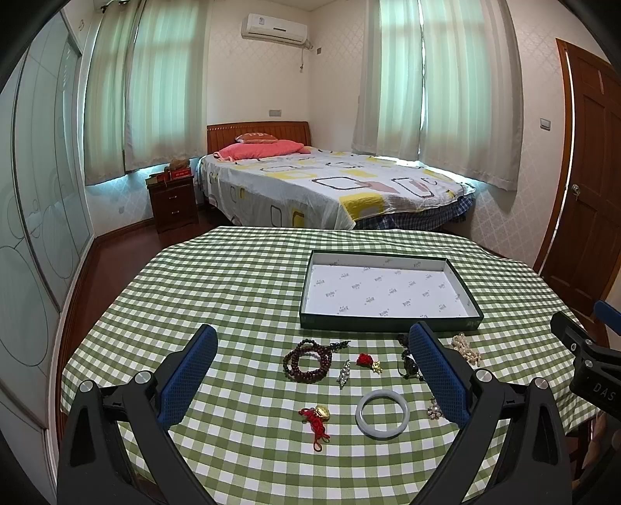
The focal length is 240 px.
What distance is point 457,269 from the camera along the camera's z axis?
21.32 inches

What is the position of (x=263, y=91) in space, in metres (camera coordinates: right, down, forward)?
(-0.602, -2.022, 2.304)

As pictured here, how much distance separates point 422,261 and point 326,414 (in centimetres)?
41.2

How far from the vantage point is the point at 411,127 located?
1.71 m

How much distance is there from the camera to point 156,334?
0.34 m

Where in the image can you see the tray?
[388, 321]

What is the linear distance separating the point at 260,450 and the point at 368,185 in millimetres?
1039

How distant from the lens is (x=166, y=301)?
41.5cm

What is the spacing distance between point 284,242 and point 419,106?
6.188ft

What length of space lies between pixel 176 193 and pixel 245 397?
215.5 cm

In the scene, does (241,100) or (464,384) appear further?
(241,100)

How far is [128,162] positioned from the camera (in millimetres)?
1612

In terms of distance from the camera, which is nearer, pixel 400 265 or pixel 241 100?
pixel 400 265

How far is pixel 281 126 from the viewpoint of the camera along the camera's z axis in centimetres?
259.6

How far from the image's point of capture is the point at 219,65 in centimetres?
181.9

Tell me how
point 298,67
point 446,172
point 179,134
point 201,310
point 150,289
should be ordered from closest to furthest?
1. point 201,310
2. point 150,289
3. point 446,172
4. point 179,134
5. point 298,67

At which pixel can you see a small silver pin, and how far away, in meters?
[344, 373], 0.299 meters

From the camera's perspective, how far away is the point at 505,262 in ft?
1.90

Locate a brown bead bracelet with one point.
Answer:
(307, 360)

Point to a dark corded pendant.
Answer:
[408,363]

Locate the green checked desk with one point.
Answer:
(241,295)

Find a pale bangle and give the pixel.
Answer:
[383,414]

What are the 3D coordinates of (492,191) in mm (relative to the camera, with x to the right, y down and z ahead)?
(1394, -534, 1414)
